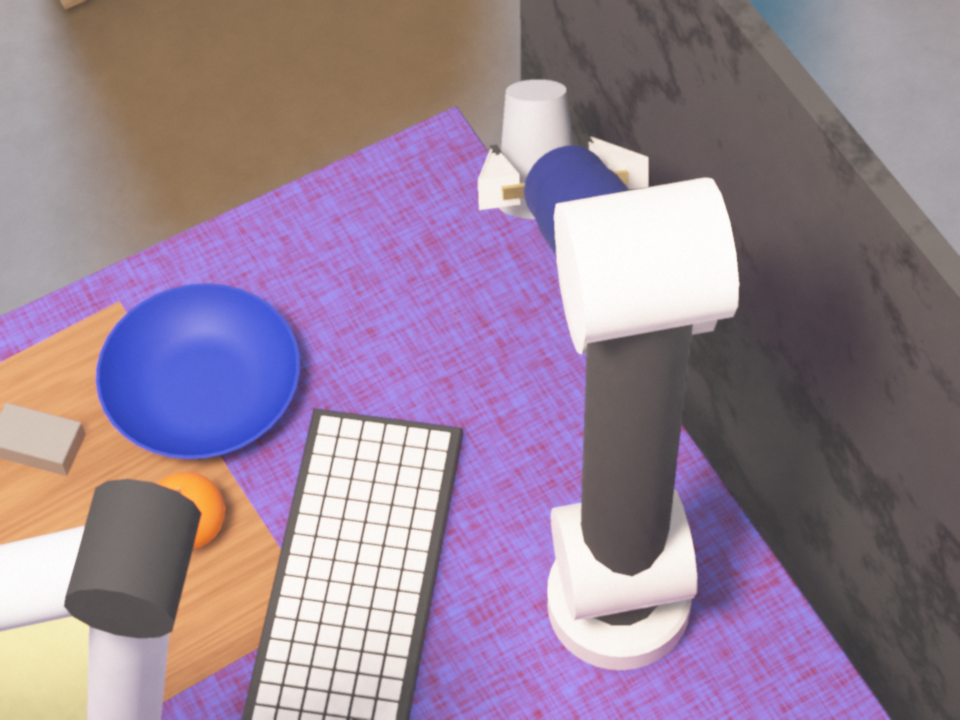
Range to the box located at 39,439 (feet)? Roughly is fine. Digits only.
Answer: 6
Tell me how far it is between the box located at 39,439 and pixel 68,581. (Unit: feet) Roughly is fine. Digits only.
Answer: 2
From this vantage point, how far off is the bowl located at 197,371 (feet)? Roughly is fine. Digits only.
Answer: 6
The keyboard located at 355,570 or pixel 68,581: which one is nearer the camera?
Answer: pixel 68,581
Which is farther from the spot the photo was taken from, pixel 710,335 or pixel 691,561?
Answer: pixel 710,335
Quick check: how far is pixel 551,295 from the keyboard located at 355,570 (feet)? Roughly is fine. Digits only.
Answer: 1
For this image, determine the depth of pixel 113,133. (Unit: feet) Roughly is fine. Digits only.
Answer: 10
Find the distance between the bowl located at 197,371 and pixel 113,133. (Unit: feet) Roughly is fine. Digits only.
Answer: 4
